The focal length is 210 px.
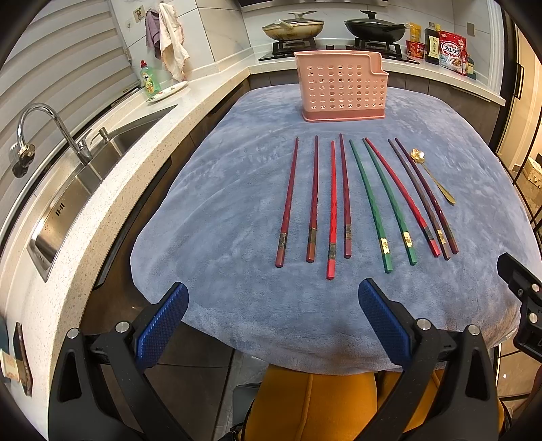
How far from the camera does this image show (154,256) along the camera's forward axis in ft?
0.82

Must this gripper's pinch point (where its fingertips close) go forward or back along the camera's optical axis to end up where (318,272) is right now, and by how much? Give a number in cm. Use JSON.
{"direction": "forward", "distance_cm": 7.5}

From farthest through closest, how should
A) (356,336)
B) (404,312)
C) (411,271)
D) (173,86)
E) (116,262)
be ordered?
(173,86), (116,262), (411,271), (356,336), (404,312)

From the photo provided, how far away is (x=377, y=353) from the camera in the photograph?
14.4 centimetres

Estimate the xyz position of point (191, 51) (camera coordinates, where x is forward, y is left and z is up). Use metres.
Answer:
(0.654, 0.357, 0.755)

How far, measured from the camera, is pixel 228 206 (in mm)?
284

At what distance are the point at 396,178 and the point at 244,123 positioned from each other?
339 mm

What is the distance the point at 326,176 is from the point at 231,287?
0.20 metres

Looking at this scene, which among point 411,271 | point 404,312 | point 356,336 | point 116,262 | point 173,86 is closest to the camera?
point 404,312

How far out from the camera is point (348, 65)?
286mm

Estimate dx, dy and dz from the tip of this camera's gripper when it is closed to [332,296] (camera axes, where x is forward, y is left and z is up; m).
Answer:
(0.057, -0.060, -0.040)

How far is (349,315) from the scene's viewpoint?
0.566 feet

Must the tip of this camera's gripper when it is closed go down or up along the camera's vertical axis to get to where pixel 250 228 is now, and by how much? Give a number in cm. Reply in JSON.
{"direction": "up", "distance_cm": 2.5}

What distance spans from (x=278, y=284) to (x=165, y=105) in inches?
27.49

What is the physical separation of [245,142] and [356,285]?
1.027 ft

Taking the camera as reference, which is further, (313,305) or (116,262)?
(116,262)

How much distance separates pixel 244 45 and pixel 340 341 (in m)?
1.45

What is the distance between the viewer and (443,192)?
0.23m

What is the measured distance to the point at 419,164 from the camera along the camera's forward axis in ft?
0.90

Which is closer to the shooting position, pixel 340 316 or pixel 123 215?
pixel 340 316

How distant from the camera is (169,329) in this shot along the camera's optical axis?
0.08 metres

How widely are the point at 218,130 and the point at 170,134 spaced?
0.11 m

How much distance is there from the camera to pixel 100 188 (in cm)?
30.2

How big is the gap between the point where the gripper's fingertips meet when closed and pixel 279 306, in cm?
7.9

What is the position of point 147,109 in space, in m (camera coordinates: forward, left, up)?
(0.639, 0.496, 0.441)

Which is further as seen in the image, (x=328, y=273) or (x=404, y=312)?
(x=328, y=273)

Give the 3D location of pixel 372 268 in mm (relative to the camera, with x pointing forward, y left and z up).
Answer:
(196, -105, -50)
